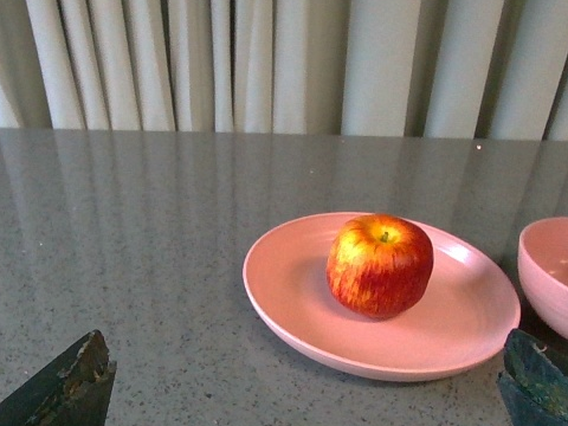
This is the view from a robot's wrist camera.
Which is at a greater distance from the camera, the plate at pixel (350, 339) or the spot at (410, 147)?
spot at (410, 147)
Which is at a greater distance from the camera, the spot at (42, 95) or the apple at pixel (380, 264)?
spot at (42, 95)
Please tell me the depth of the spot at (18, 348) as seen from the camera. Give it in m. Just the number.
0.296
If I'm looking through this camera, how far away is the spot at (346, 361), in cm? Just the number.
26.7
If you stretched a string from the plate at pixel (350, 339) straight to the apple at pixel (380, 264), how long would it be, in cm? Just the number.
5.6
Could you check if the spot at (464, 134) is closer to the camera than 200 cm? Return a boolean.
True
